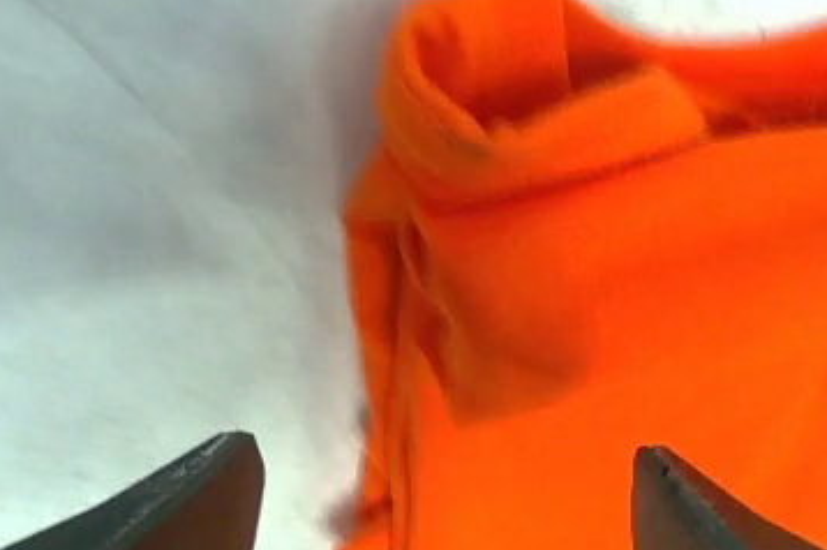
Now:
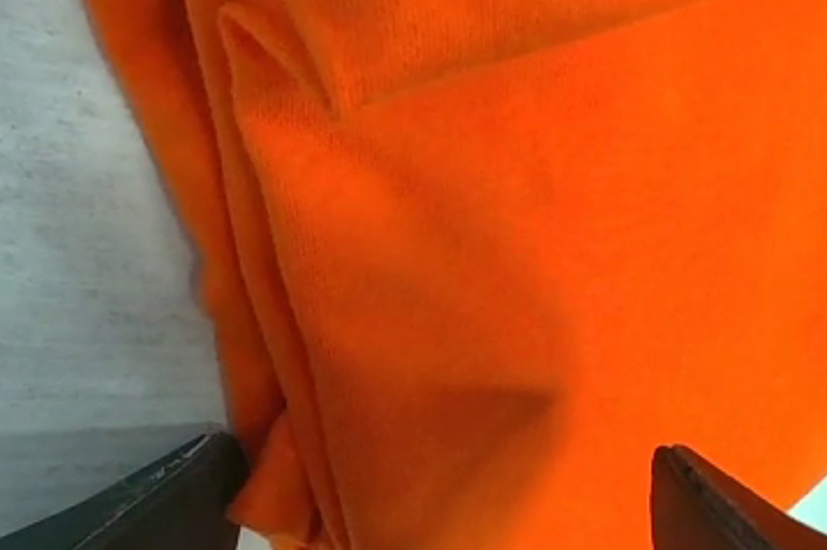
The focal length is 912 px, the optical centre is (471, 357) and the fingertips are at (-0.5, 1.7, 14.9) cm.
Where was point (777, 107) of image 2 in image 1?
[769, 407]
